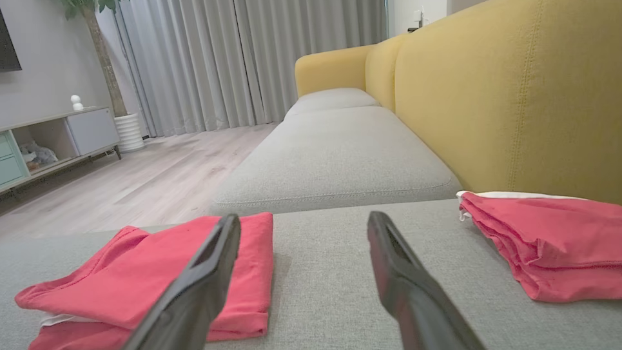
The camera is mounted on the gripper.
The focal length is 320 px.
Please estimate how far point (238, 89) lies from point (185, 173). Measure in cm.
Straight line: 176 centimeters.

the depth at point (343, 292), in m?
Its depth is about 0.28 meters.

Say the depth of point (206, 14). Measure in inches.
Depth: 134 inches.

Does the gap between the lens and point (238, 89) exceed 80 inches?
Yes.

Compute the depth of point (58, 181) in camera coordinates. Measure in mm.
Approximately 2389 millimeters.

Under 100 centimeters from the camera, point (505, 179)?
Yes.

